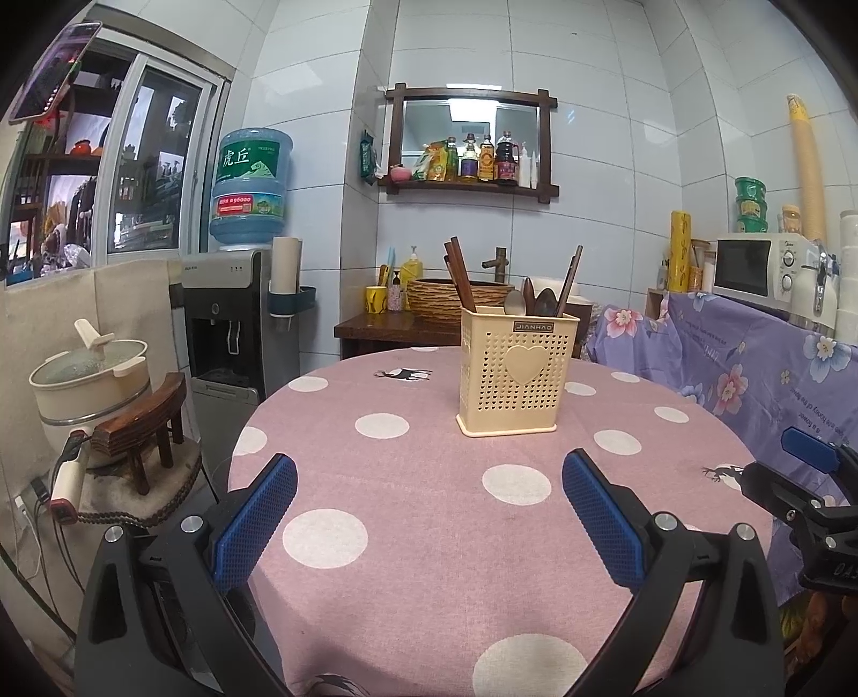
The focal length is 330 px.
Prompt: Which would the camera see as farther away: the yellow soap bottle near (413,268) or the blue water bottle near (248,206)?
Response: yellow soap bottle

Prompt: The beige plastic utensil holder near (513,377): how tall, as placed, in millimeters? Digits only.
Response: 148

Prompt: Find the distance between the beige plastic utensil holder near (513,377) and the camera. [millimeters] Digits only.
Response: 384

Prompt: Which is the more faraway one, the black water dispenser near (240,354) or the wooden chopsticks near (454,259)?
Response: black water dispenser

